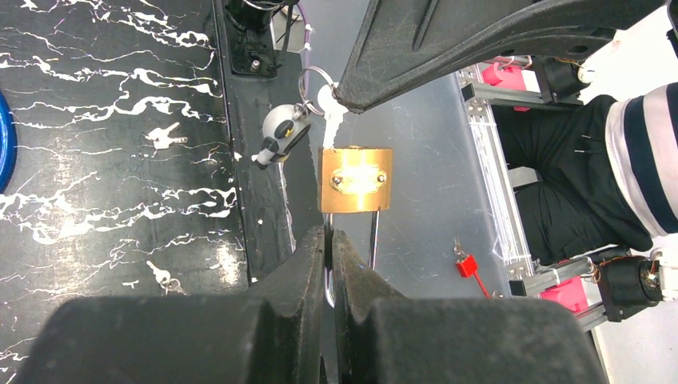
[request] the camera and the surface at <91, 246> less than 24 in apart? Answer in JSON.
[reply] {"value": true}
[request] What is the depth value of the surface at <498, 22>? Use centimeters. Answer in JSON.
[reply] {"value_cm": 12.7}
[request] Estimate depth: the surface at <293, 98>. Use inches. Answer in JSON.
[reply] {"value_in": 21.4}
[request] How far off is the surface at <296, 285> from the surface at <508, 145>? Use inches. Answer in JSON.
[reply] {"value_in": 42.1}
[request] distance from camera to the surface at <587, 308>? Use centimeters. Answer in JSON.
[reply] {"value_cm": 77.0}
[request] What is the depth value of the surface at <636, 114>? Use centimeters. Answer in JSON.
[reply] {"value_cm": 83.0}
